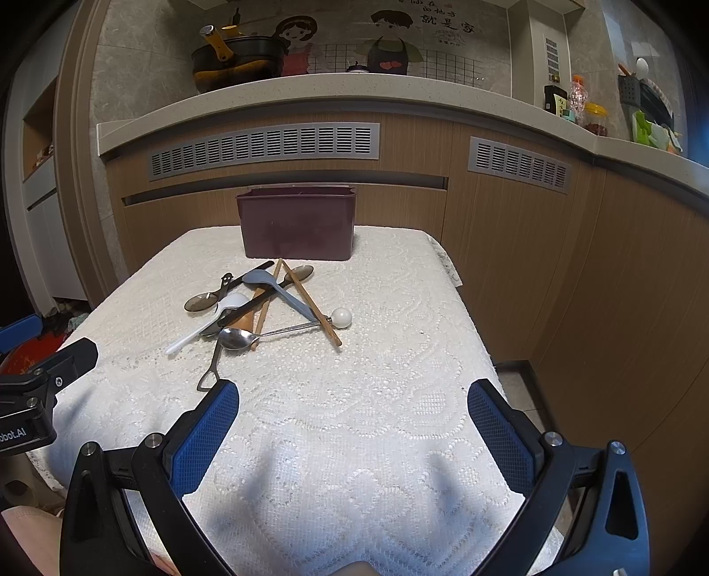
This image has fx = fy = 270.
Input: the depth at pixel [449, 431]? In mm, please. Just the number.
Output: 180
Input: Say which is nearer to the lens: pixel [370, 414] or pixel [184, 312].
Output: pixel [370, 414]
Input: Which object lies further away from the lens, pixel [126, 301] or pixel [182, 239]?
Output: pixel [182, 239]
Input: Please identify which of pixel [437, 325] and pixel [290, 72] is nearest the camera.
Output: pixel [437, 325]
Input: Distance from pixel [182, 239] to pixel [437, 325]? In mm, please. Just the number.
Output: 545
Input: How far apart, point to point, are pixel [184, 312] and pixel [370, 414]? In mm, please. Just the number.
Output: 257
